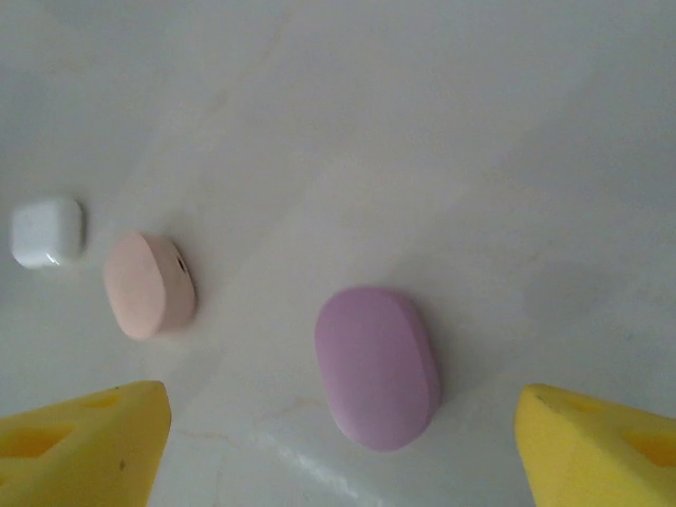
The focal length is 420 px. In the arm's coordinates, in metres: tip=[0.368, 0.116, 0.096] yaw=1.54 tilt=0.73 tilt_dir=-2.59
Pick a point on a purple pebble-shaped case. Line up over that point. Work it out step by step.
Purple pebble-shaped case: pixel (378, 363)
Going straight down, the gripper lands at: (416, 368)
Error right in the image ≈ -0.013 m
Error up in the image ≈ 0.001 m
Image right, in the arm's axes = (cos(yaw), sin(yaw)) = (cos(1.54), sin(1.54)) = (0.031, 1.000)
Image up, in the arm's axes = (-sin(yaw), cos(yaw)) = (-1.000, 0.031)
Move = error right * image right + error up * image up = -0.013 * (0.031, 1.000) + 0.001 * (-1.000, 0.031) = (-0.001, -0.013) m
New position = tip + move = (0.368, 0.116) + (-0.001, -0.013) = (0.367, 0.103) m
Distance to move = sqrt((-0.001)^2 + (-0.013)^2) = 0.013 m
Lined up before moving (within 0.02 m)? 0.013 < 0.02, so yes
